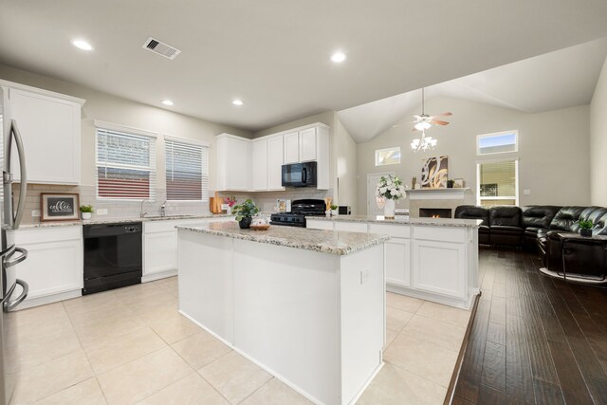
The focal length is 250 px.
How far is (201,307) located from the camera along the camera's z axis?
2.37m

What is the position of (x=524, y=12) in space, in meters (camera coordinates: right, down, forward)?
(1.97, -1.69, 2.23)

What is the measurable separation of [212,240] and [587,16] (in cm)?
393

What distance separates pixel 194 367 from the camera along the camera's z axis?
5.91ft

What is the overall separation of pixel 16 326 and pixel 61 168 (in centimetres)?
189

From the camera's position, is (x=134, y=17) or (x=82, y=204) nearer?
(x=134, y=17)

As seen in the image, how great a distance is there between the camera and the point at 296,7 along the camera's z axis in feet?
7.20

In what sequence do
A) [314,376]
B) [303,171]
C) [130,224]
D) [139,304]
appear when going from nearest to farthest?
[314,376]
[139,304]
[130,224]
[303,171]

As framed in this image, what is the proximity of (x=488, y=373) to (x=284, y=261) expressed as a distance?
1.60m

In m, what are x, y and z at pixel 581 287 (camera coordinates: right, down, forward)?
(3.68, 1.13, 3.31)

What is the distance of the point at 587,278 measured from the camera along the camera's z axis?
3607mm

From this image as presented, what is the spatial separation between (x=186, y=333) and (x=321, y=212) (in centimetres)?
268

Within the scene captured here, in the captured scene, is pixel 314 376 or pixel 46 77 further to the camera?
pixel 46 77

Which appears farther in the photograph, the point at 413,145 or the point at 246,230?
the point at 413,145

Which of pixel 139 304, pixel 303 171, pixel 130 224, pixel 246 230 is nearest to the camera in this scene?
pixel 246 230

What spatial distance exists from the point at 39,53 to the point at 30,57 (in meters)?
0.20

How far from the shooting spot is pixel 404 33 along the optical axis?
2541 mm

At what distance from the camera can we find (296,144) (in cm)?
490

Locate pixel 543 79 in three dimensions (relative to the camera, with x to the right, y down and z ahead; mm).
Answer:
(5098, -2614, 5305)

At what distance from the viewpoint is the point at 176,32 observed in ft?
8.22

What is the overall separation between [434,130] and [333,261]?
8063 mm

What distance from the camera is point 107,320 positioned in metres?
2.54

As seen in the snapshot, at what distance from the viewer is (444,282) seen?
109 inches
